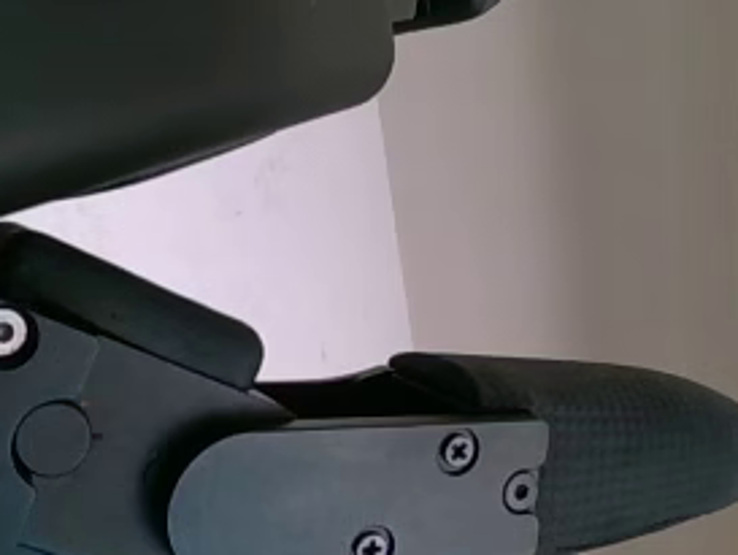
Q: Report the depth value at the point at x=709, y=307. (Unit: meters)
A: 0.617 meters.
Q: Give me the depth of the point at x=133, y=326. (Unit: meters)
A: 0.085 meters.
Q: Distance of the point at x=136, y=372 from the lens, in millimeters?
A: 83 millimeters.
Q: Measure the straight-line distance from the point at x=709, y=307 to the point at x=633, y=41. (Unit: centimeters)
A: 15.8 centimeters.
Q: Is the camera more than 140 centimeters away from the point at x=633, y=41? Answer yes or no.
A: No.
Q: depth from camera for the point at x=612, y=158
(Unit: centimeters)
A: 59.4 centimeters.
